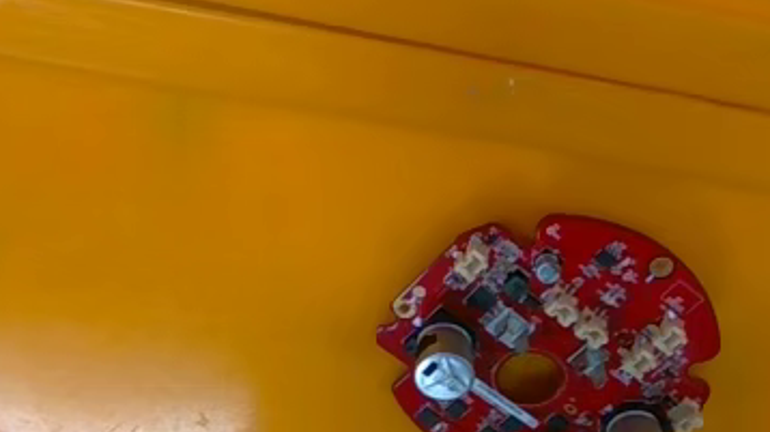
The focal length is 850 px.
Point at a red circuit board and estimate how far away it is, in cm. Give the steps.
Position in the image: (639, 297)
Endpoints: (389, 322), (694, 365)
Span in the image = √((694 − 389)² + (365 − 322)²) = 308 px
Actual span ≈ 8.6 cm
Distance from the camera = focal length × actual span ÷ span in the image = 850 × 8.6 ÷ 308 = 23.7 cm
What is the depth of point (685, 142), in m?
0.16
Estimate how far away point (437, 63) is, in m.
0.15
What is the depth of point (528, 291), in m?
0.23
